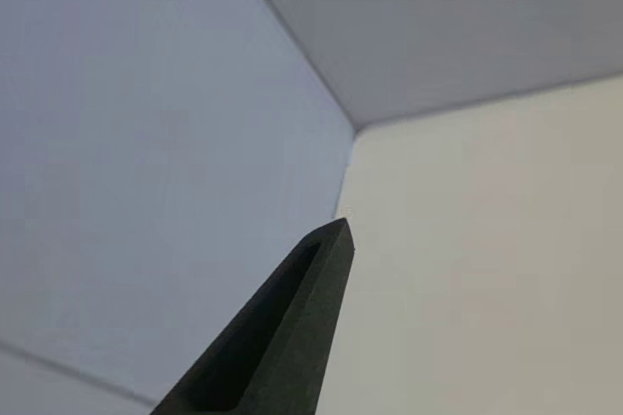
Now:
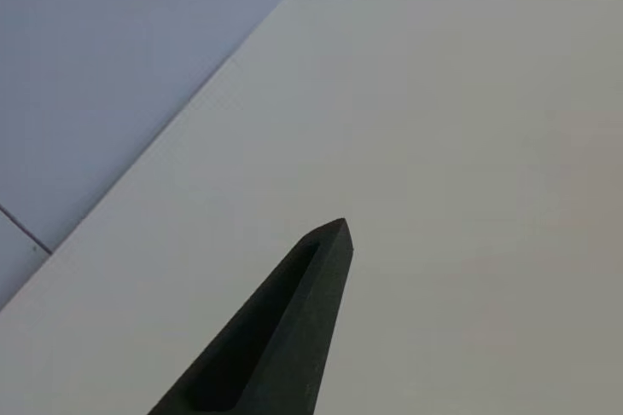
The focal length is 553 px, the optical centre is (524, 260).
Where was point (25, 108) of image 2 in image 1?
hidden
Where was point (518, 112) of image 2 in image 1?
[583, 305]
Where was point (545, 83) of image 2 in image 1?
[601, 270]
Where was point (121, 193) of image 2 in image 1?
hidden
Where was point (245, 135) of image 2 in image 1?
[377, 323]
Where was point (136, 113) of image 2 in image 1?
hidden
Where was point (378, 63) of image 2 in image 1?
[461, 235]
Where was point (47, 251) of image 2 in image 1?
out of view
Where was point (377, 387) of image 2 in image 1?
out of view
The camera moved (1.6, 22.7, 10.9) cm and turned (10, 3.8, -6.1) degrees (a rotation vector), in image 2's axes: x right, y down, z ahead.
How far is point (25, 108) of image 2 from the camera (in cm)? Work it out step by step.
Same point in image 1: hidden, so can't triangulate
Depth by eye ≈ 33.0 cm
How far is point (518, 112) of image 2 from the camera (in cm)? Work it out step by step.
Same point in image 1: (583, 305)
Lens distortion: small
Without the rotation = (583, 305) rotated by (-10, -3.8, 6.1) degrees = (537, 408)
Shift in y = 408 − 112 = 296 px
Pixels from centre = 408 − 260 = 148 px
Depth = (focal length × move down − pixels from centre × move ahead) / shift = (553 × 22.7 − 148 × 10.9) / 296 = (12553.1 − 1613.2) / 296 = 10939.9 / 296 = 37.0 cm
